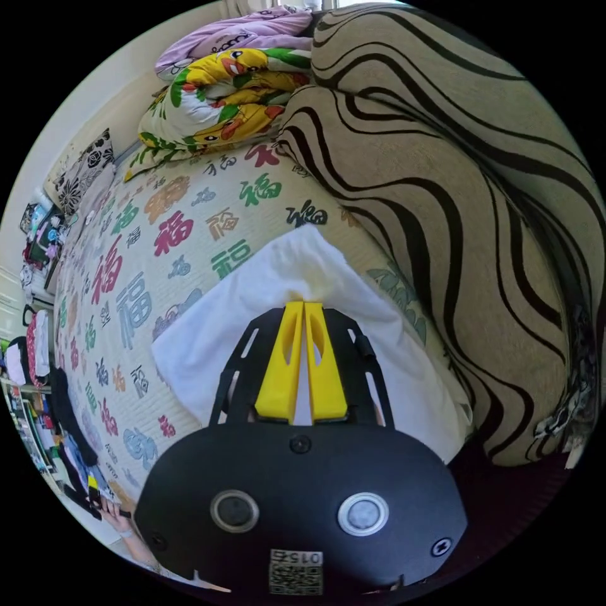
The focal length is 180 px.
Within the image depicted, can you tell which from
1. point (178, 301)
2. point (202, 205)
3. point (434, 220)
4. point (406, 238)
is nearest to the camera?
point (434, 220)

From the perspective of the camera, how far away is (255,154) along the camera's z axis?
1.177 ft

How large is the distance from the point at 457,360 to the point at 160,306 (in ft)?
1.673

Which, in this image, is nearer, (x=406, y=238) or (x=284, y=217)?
(x=406, y=238)

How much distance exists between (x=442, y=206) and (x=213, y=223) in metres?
0.381

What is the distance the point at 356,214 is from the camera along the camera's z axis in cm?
27.3

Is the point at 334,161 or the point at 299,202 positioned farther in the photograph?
the point at 299,202

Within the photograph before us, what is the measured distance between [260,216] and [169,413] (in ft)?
1.295

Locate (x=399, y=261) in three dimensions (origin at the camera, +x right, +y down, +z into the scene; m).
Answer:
(0.142, -0.069, 0.241)

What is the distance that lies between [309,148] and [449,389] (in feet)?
1.632

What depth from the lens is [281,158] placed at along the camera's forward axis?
0.347 metres

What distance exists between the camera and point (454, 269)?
164 millimetres

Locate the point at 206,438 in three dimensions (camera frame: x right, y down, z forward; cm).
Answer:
(-3.2, 4.3, 4.3)

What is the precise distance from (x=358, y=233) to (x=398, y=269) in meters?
0.093

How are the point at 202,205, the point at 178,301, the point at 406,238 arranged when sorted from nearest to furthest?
1. the point at 406,238
2. the point at 178,301
3. the point at 202,205

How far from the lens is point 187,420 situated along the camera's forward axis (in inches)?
8.60

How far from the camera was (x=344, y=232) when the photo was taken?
11.46 inches

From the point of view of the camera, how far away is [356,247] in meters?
0.283

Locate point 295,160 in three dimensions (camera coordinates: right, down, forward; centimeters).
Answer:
(-2.2, -33.1, 32.2)

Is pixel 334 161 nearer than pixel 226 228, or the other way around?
pixel 334 161

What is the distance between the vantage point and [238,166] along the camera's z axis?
0.350m

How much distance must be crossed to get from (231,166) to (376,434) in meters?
0.553

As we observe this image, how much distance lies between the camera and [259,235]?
29.7 centimetres
